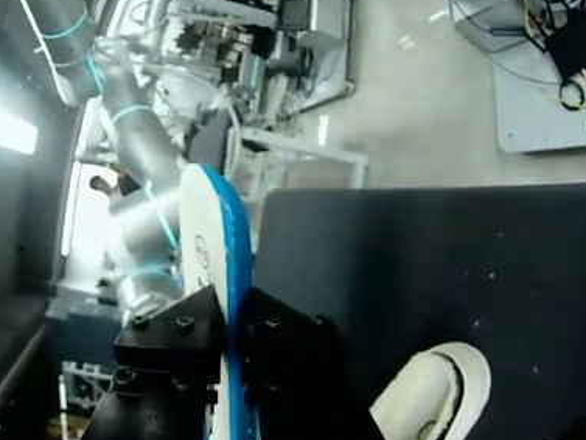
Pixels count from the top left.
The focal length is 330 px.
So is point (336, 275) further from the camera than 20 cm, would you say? Yes.
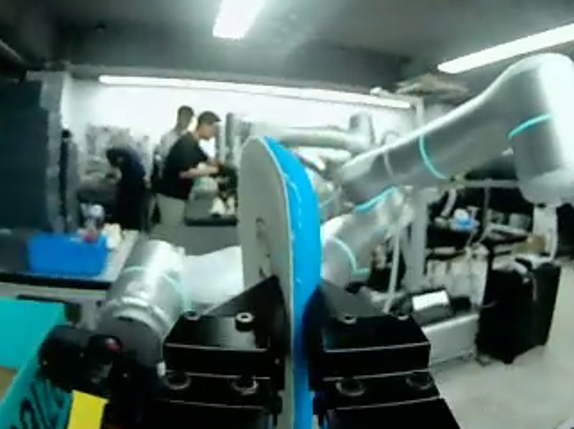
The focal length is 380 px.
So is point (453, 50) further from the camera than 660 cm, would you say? No.
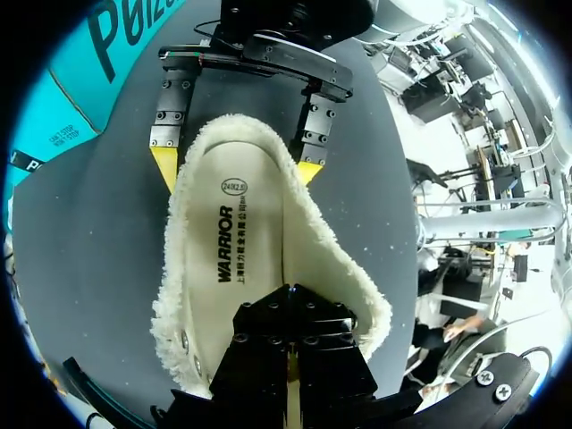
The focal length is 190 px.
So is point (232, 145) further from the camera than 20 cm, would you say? No.
